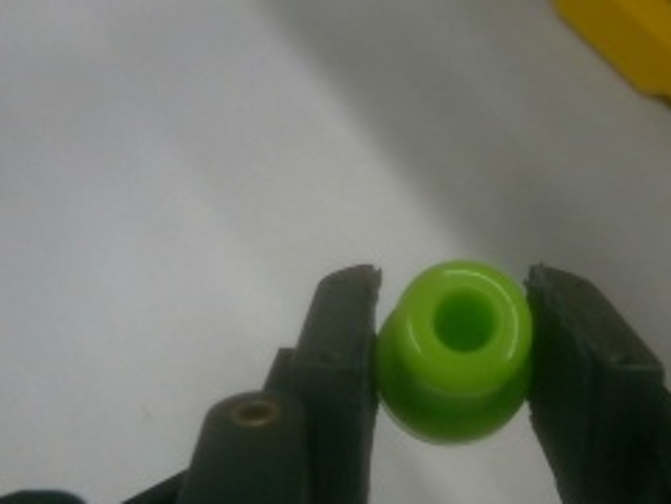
point 594,388 depth estimate:
68mm
point 76,452 range from camera:
157mm
d(point 137,352, point 636,438):
135mm
measured depth of point 101,402:
163mm
